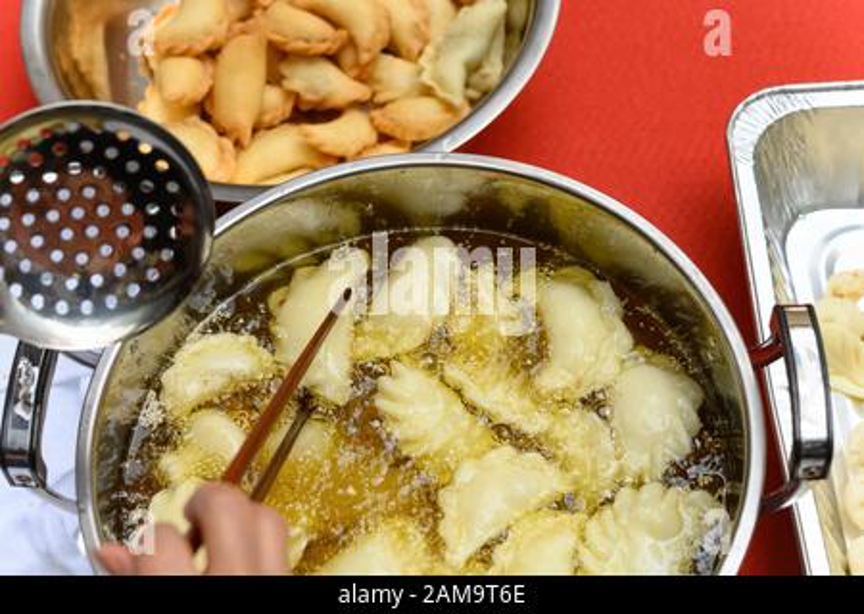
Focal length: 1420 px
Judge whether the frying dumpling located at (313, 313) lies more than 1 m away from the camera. No.
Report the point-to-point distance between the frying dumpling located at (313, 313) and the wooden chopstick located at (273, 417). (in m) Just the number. 0.107
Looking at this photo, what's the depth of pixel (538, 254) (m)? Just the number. 0.820
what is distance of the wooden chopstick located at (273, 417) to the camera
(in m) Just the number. 0.683
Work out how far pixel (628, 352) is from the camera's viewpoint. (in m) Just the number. 0.780
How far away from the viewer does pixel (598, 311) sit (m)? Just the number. 0.785
